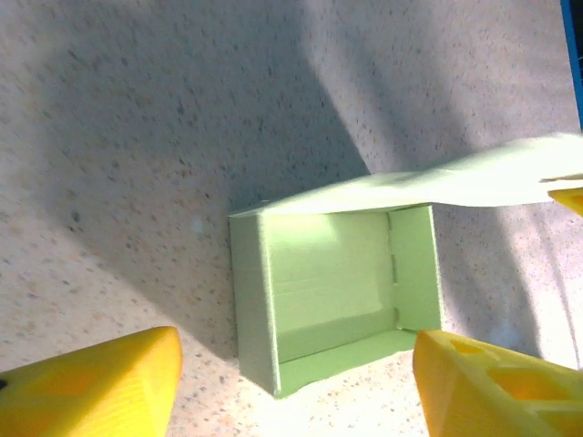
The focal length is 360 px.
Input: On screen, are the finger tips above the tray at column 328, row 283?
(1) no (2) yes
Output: (1)
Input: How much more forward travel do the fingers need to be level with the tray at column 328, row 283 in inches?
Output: 6 in
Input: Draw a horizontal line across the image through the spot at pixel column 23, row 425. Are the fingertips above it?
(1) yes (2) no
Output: (1)
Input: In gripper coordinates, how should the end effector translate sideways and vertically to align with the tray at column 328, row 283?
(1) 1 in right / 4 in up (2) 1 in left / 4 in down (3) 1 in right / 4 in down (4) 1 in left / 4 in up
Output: (3)
